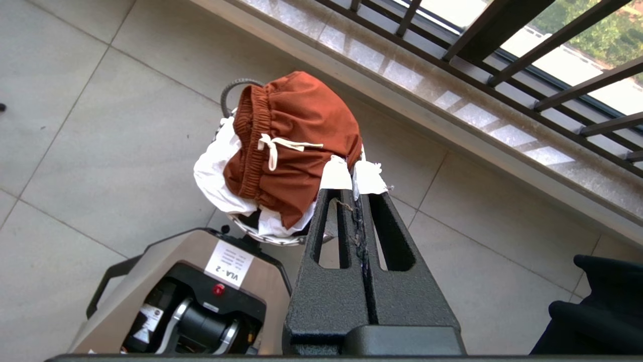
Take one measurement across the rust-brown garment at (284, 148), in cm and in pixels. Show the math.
Physical span: about 29.7 cm
Endpoints: (252, 198), (326, 85)
Span in the image = sqrt((326 - 252)^2 + (198 - 85)^2) = 135 px
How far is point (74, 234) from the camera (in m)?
1.106
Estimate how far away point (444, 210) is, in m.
1.142
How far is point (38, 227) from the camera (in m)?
1.107
